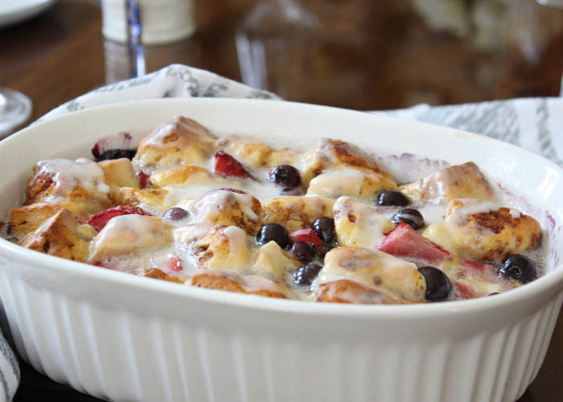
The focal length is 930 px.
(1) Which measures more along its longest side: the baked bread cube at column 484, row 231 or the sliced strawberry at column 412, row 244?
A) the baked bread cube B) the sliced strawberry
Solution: A
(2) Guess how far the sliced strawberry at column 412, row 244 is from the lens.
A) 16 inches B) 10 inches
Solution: A
